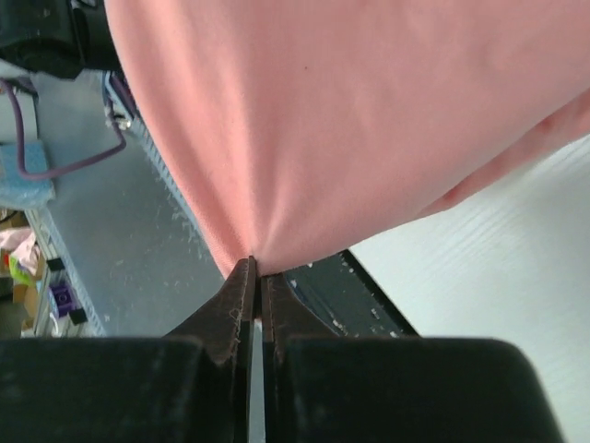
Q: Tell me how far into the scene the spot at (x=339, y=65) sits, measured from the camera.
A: 17.0 cm.
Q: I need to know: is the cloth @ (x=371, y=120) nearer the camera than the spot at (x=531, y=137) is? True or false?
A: True.
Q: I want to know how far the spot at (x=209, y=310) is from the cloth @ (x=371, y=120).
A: 10.8 cm.
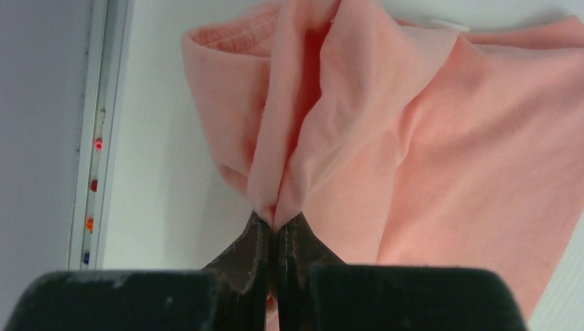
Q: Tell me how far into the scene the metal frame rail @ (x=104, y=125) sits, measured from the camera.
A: 21.9 cm.
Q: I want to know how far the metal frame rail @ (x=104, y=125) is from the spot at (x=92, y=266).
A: 11.7 cm.
